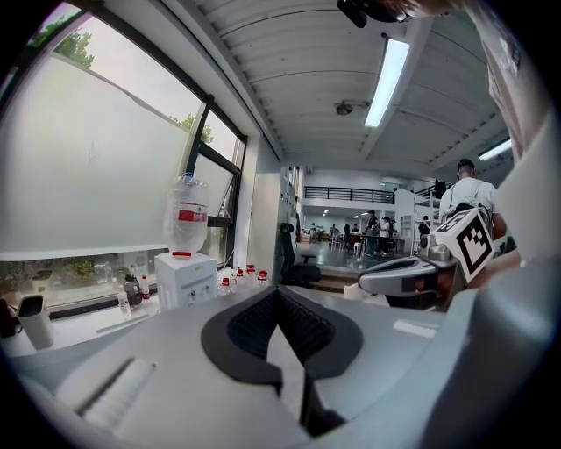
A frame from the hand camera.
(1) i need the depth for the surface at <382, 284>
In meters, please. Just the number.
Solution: 0.130
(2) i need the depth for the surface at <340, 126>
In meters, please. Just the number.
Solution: 1.870
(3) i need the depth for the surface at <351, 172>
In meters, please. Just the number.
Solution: 4.969
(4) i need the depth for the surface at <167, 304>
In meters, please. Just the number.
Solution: 0.582
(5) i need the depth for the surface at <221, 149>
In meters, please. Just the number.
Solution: 1.658
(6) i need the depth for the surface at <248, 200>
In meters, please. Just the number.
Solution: 1.913
